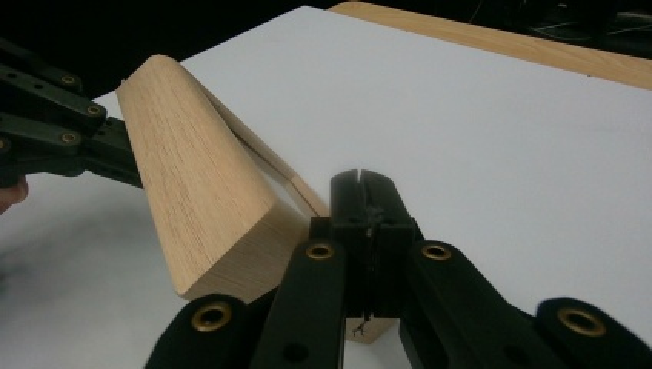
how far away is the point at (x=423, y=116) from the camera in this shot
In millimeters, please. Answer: approx. 287 millimeters
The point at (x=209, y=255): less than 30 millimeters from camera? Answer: no
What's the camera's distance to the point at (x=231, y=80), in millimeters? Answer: approx. 383 millimeters
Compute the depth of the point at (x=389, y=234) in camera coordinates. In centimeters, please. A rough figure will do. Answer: approx. 8 centimeters
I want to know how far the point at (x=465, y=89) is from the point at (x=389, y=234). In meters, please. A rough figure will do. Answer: approx. 0.27 meters
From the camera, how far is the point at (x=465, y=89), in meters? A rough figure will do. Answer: approx. 0.31 meters
